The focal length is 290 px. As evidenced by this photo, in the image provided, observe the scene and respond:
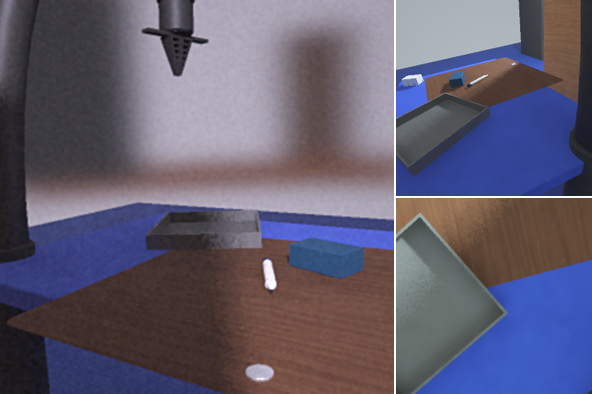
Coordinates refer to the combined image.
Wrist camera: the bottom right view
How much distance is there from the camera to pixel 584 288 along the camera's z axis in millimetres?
462

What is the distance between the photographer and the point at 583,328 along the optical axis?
47.1 centimetres

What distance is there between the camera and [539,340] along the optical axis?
46.3cm

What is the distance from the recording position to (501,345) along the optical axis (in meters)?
0.455

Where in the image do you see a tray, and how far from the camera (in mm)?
(409, 310), 421 mm

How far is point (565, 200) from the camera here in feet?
1.432

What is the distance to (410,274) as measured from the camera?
0.413 meters
